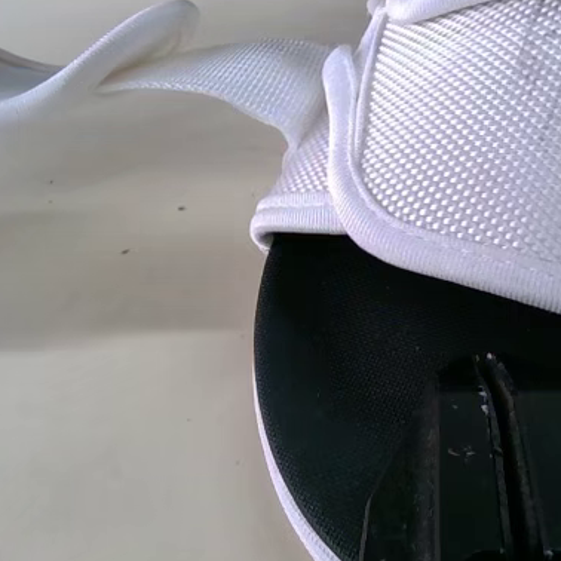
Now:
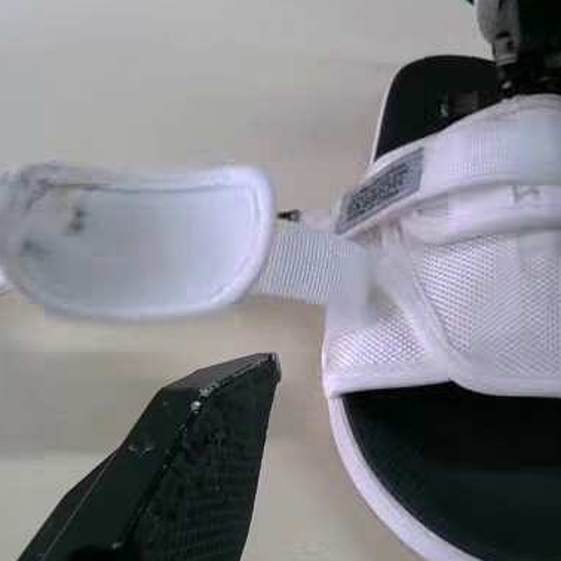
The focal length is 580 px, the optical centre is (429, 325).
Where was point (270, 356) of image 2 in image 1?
on the gripper
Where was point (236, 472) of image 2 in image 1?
on the gripper
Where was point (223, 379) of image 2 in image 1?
on the gripper
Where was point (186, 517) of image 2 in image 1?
on the gripper
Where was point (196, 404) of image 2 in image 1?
on the gripper
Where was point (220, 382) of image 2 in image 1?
on the gripper
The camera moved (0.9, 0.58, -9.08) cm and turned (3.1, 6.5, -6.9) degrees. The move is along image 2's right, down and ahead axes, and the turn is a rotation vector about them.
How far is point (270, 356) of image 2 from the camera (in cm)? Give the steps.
Match in image 1: it moves with the camera, so can't triangulate
Estimated depth ≈ 9.9 cm
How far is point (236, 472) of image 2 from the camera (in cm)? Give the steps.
Match in image 1: it moves with the camera, so can't triangulate
Estimated depth ≈ 8.0 cm
